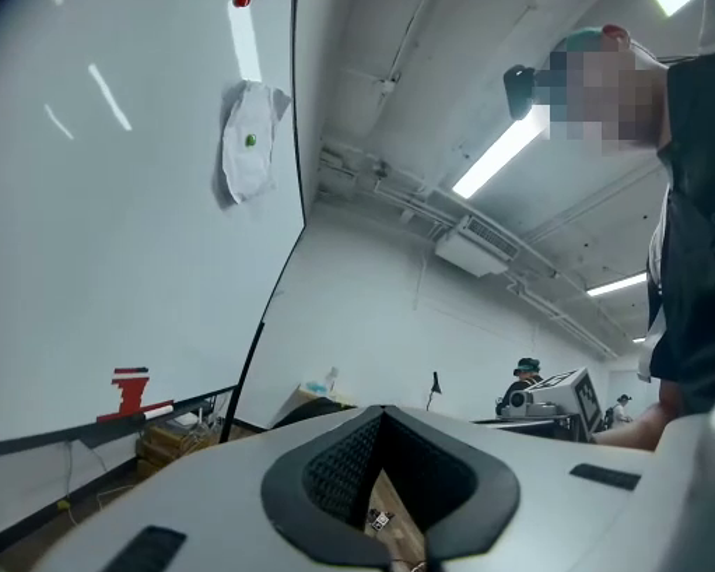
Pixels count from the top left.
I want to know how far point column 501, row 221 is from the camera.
2.41 meters
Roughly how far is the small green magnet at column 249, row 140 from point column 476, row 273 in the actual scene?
3.19 meters
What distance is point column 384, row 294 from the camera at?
2.72 meters
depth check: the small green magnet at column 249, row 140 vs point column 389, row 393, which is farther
point column 389, row 393
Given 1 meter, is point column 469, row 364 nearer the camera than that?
no
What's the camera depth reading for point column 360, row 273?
2.73 meters
